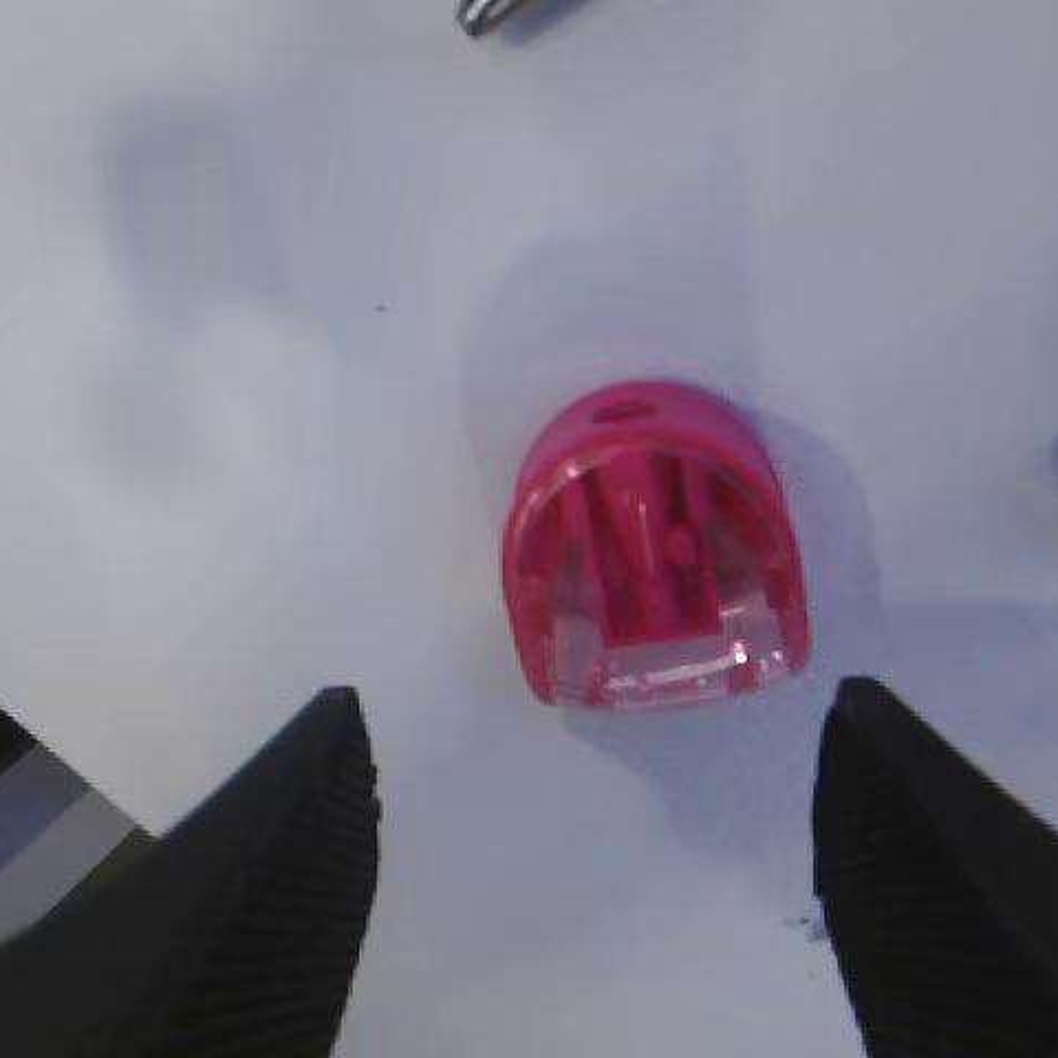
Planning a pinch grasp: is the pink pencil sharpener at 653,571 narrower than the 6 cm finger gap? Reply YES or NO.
YES.
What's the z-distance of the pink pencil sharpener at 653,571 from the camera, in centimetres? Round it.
Around 13 cm.
